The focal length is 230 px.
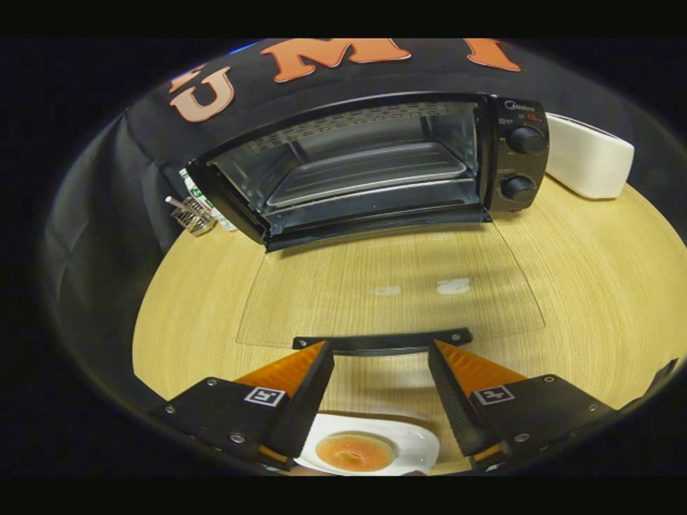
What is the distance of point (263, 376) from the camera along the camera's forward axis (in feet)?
0.33

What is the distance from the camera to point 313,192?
0.908 ft

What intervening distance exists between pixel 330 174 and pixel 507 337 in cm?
31.2

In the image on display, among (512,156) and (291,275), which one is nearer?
(512,156)

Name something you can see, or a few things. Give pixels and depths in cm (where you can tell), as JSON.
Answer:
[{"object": "partly hidden package", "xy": [200, 197]}, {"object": "light wooden tabletop", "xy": [597, 286]}, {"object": "black toaster oven", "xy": [361, 164], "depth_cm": 30.3}, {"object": "white plate", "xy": [411, 440], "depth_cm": 12.6}]

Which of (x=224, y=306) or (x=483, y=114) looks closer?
(x=483, y=114)

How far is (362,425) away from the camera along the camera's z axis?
0.494 feet

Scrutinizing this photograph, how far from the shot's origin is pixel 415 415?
5.84 inches

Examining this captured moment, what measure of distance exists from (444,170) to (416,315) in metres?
0.18

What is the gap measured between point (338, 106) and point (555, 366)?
12.99 inches

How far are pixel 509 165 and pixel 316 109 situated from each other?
0.18 m

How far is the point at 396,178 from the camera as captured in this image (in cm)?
23.9

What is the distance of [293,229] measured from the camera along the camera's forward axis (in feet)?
1.00

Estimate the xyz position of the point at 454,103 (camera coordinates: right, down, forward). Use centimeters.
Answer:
(8.7, -15.8, 14.4)

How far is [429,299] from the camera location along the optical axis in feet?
0.71

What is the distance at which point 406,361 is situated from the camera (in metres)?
0.18

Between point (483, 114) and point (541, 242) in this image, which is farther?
point (541, 242)

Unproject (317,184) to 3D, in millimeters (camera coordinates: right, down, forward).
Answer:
(-37, -110, 295)
